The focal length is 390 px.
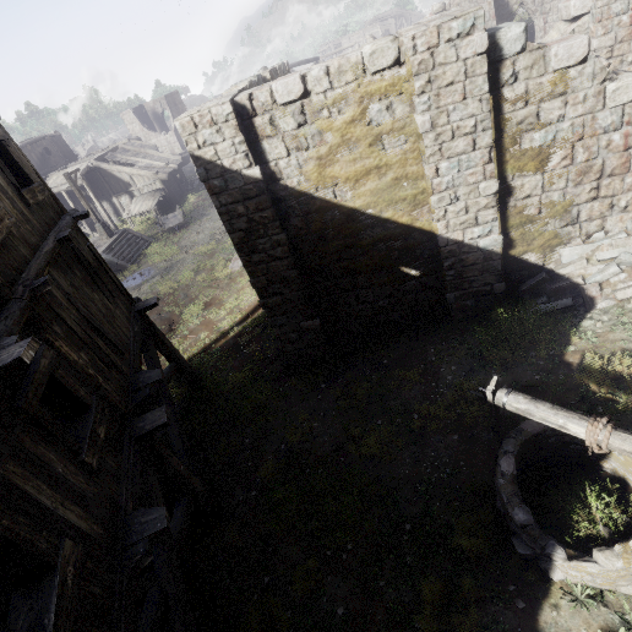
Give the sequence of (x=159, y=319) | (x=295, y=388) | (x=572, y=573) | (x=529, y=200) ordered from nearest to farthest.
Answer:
(x=572, y=573) < (x=529, y=200) < (x=295, y=388) < (x=159, y=319)

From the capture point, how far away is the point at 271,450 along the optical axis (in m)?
9.93

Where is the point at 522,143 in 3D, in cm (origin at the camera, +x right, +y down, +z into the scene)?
(418, -352, 796)

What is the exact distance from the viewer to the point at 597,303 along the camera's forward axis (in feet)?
27.9

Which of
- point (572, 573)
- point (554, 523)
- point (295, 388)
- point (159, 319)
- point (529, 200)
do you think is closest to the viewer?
point (572, 573)

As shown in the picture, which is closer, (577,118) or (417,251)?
(577,118)

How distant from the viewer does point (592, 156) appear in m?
8.06

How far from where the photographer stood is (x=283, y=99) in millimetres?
7603

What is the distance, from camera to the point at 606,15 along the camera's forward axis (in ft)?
33.5

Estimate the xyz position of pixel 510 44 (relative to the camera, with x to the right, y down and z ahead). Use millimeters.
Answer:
(3465, -4867, 6893)

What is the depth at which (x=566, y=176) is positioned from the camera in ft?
27.3

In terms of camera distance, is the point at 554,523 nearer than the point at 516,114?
Yes

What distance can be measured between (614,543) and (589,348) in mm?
3820

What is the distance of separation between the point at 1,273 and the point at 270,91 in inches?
224

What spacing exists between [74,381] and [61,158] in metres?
45.6

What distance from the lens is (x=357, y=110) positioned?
7.65m

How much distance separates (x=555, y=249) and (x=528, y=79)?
3.93 meters

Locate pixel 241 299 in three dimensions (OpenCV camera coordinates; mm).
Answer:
(-3385, -788, 17646)

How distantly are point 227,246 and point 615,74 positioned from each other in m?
18.4

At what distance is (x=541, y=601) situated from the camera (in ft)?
17.1

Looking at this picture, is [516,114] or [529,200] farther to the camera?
[529,200]

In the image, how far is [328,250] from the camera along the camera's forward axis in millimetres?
9646

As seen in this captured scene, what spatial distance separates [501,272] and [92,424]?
29.3 feet
